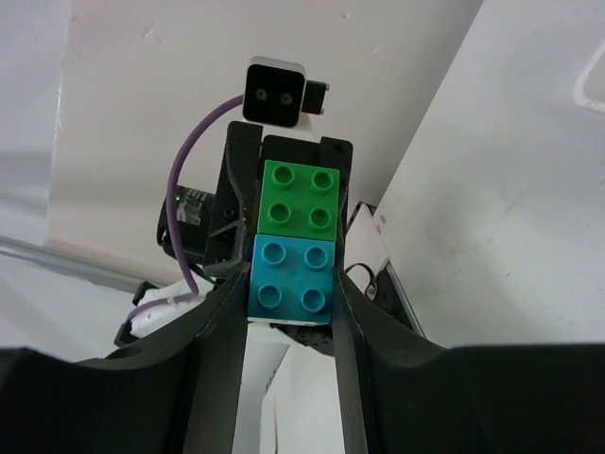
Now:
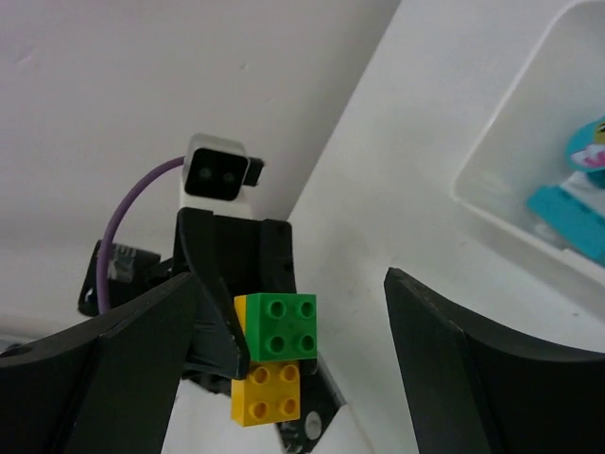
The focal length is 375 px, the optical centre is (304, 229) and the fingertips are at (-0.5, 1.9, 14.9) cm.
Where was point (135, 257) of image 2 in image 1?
[204, 201]
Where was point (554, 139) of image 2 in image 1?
out of view
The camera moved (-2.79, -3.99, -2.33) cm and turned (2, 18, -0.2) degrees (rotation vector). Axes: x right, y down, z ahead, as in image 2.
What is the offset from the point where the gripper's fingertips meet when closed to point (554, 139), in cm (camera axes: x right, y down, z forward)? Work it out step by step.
Match in image 1: out of view, so can't triangulate
Depth ≈ 26.4 cm
Right of the camera ≈ 17.9 cm
Down from the camera ≈ -6.4 cm
From the fingertips = (right, down, depth) - fingertips = (17.9, -6.4, 26.4) - (-0.5, 1.9, 14.9) = (18.4, -8.3, 11.5) cm
If I closed now, would that point be between the fingertips? no
